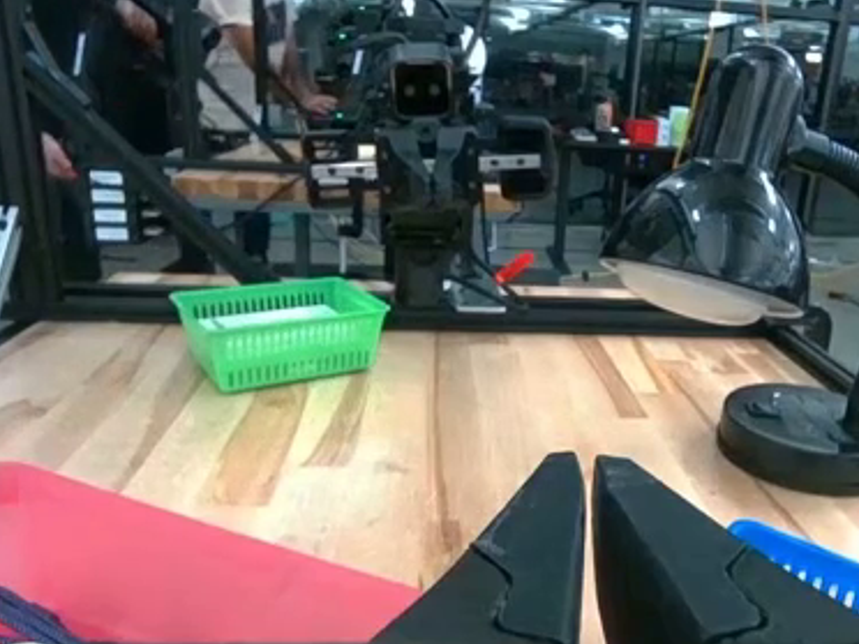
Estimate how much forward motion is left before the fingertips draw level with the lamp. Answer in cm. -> 32.9 cm
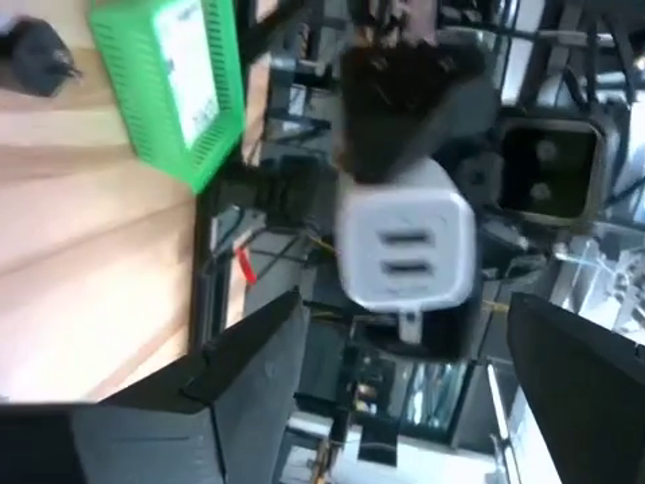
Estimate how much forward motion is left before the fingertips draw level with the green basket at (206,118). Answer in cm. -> 32.2 cm
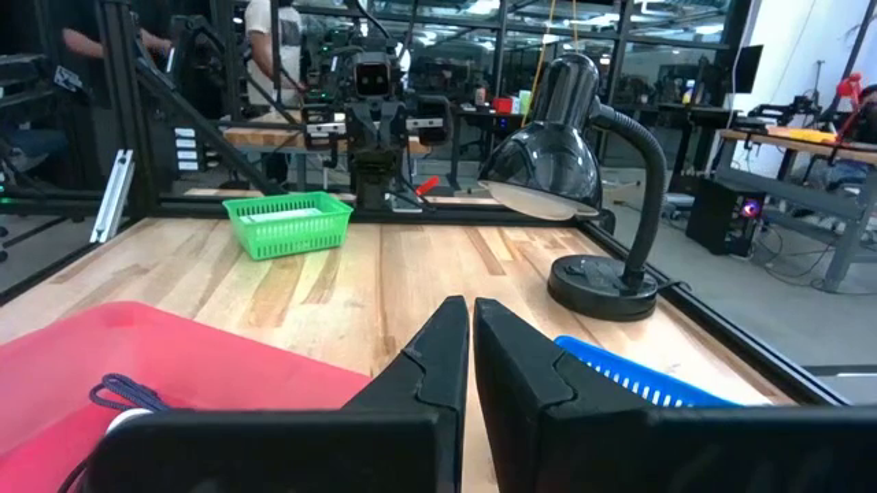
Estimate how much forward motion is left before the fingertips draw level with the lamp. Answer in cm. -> 33.1 cm
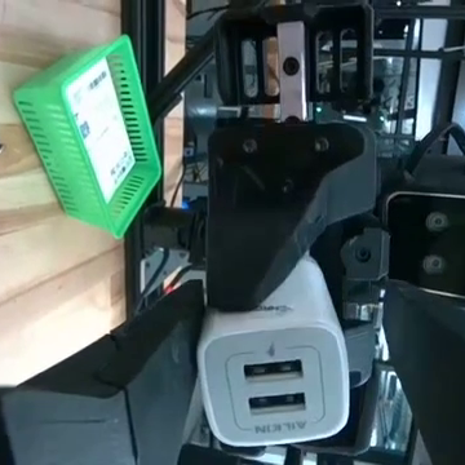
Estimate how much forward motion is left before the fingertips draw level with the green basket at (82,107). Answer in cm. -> 26.7 cm
